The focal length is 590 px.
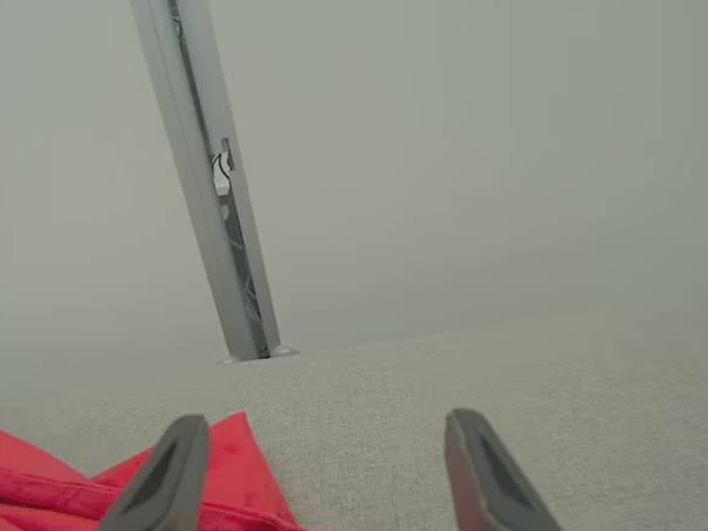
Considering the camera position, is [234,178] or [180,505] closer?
[180,505]

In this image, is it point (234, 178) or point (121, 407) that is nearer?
point (121, 407)

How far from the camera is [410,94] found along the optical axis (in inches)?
24.95

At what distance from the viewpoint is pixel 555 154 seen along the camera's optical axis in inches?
25.87

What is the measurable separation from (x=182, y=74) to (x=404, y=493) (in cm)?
51.0

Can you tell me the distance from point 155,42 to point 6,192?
0.782 ft

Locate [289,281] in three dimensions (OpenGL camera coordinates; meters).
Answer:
(-0.076, -0.019, -0.705)

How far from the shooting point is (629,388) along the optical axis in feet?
1.117

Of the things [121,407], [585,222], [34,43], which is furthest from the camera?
[585,222]

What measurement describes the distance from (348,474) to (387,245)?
1.392ft

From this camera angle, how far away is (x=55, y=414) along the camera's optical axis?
0.397 m

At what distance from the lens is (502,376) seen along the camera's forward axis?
14.53 inches

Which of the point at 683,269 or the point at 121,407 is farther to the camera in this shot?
the point at 683,269

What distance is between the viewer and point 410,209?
0.676 m

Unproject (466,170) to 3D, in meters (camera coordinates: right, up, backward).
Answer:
(0.122, 0.102, -0.661)

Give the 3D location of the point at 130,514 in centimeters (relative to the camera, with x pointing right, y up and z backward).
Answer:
(-3.0, -3.4, -7.6)

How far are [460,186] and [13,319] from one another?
55.6 cm

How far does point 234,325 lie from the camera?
0.723 meters

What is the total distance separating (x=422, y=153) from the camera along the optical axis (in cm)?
65.4

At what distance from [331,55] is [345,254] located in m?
0.213

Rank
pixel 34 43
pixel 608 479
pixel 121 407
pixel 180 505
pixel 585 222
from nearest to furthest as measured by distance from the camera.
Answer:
pixel 180 505 < pixel 608 479 < pixel 121 407 < pixel 34 43 < pixel 585 222

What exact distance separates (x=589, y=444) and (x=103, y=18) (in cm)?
58.0

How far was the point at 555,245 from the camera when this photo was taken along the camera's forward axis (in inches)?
27.29
